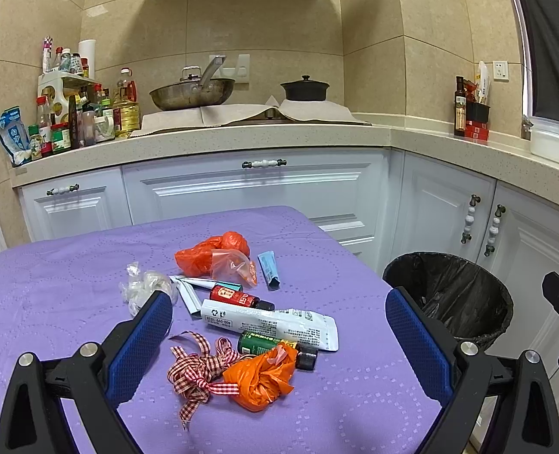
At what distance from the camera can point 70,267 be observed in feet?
1.120

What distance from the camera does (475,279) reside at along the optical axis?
1.462 feet

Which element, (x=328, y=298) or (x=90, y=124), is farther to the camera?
(x=90, y=124)

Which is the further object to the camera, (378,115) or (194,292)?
(378,115)

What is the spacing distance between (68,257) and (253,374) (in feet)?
1.393

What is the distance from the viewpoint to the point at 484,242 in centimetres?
46.8

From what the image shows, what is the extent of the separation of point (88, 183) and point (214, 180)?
0.368 meters

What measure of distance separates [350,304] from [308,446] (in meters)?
0.171

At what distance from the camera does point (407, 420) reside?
14.9 centimetres

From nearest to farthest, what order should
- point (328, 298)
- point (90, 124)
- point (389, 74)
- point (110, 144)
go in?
point (328, 298), point (110, 144), point (90, 124), point (389, 74)

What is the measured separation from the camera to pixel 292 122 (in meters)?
0.714

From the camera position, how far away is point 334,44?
109.4 centimetres

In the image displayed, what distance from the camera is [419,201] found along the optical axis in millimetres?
695

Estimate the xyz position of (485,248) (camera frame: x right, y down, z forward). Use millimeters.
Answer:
(470, 52, 469)

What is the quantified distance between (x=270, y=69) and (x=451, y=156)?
933mm

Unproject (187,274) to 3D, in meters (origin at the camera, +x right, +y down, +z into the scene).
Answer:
(-0.121, 0.063, 0.332)

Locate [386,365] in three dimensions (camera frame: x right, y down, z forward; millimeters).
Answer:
(98, 128, 204)

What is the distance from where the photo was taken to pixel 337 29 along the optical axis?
3.488ft

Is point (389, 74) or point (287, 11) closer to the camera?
point (389, 74)

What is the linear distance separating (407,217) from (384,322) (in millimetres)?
594

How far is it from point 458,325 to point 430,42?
98.2cm

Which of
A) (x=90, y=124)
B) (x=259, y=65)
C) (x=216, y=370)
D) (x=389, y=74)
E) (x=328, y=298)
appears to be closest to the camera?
(x=216, y=370)

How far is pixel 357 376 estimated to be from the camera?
0.648 ft
